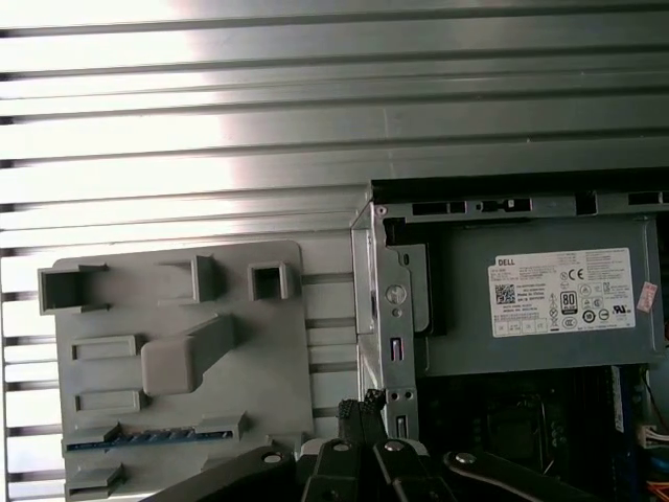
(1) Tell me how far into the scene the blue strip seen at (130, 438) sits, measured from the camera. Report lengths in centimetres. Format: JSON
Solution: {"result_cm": 34.7}
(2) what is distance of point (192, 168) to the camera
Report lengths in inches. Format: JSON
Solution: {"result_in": 14.7}
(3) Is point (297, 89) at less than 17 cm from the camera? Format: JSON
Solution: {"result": false}
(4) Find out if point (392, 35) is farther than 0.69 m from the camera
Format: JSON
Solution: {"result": false}
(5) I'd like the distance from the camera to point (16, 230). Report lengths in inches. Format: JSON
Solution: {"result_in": 14.6}
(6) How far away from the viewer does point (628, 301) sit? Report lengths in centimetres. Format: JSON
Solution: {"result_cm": 21.8}
